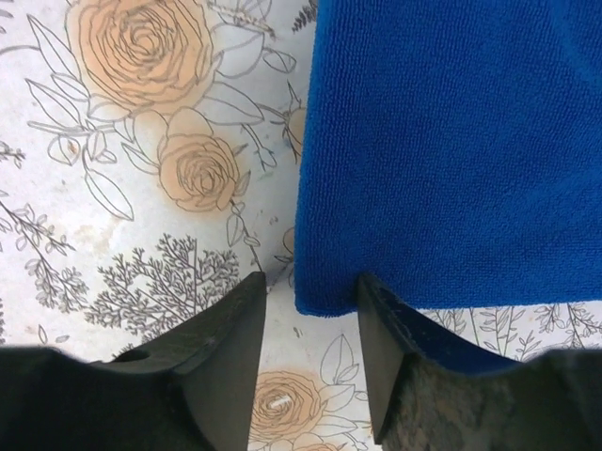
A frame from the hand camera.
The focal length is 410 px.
* **camera-to-spot at pixel (x=187, y=87) distance:** 12.7 centimetres.
* **the spot at pixel (x=369, y=29)/the spot at pixel (x=13, y=416) farther from lens:** The spot at pixel (x=369, y=29).
* **closest between the spot at pixel (x=298, y=354) and the spot at pixel (x=88, y=158):** The spot at pixel (x=88, y=158).
* **the spot at pixel (x=57, y=102) depth (from camera):** 12.4 centimetres.
* **distance camera to the spot at pixel (x=364, y=334):** 11.7 centimetres.
* **the spot at pixel (x=364, y=334) / the spot at pixel (x=13, y=416) distance:** 9.6 centimetres.
